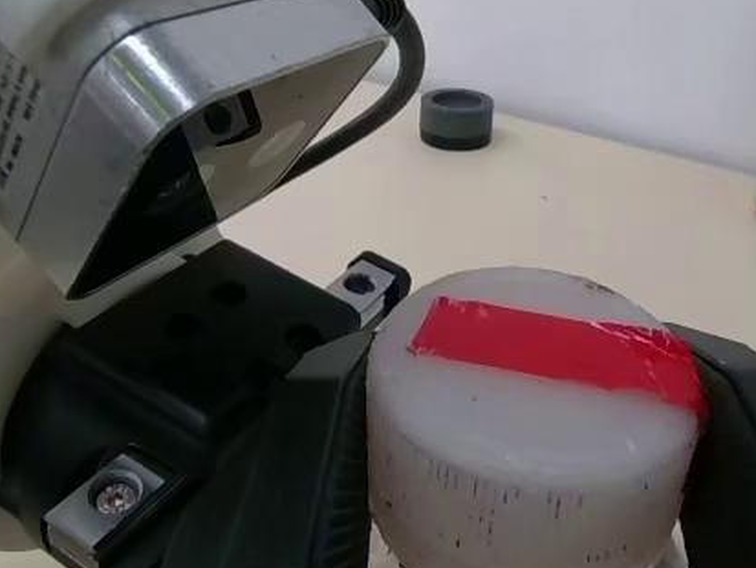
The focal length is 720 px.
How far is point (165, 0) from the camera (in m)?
0.073
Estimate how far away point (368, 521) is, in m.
0.083
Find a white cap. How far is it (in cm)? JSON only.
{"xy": [529, 468], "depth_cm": 7.1}
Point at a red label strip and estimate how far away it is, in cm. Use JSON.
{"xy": [590, 352], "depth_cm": 8.2}
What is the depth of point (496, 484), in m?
0.071
